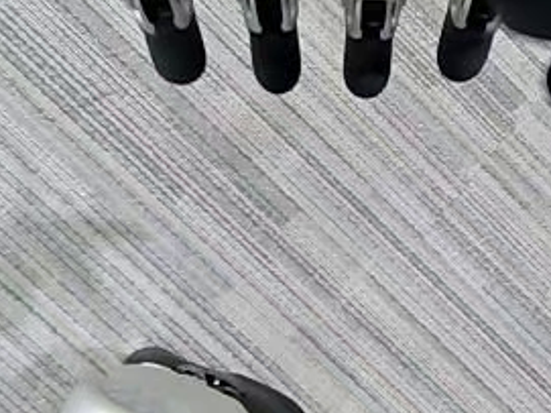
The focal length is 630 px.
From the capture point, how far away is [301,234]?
66.1cm

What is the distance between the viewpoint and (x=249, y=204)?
25.81 inches

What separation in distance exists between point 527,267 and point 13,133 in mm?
555

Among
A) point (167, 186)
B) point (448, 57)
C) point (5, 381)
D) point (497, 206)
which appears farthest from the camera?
point (497, 206)

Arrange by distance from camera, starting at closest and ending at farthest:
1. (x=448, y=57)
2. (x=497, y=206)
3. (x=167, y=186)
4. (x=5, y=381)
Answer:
(x=448, y=57), (x=5, y=381), (x=167, y=186), (x=497, y=206)

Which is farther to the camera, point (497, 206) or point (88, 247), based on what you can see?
point (497, 206)

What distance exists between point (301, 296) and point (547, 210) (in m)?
0.325

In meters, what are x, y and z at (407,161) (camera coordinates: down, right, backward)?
(-0.051, 0.149, -0.705)

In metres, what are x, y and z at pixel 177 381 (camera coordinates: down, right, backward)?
(0.079, -0.043, -0.294)

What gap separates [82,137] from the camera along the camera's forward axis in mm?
635

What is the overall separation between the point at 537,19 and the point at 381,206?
634mm

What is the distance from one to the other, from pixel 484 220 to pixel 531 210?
0.066m

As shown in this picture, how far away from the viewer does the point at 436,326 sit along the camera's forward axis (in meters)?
0.670

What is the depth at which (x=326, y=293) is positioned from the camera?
0.653 metres

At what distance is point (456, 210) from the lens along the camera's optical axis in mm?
706

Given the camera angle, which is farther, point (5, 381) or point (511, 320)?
point (511, 320)

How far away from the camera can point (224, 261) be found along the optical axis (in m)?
0.637

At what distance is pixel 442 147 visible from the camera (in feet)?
2.358

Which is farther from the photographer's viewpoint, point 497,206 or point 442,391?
point 497,206

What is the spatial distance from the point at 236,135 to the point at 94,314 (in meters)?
0.221

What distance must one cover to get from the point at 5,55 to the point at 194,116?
17.5 centimetres

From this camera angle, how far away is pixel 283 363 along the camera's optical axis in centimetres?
62.9

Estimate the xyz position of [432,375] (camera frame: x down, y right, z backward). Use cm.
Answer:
(18.1, 16.7, -65.9)
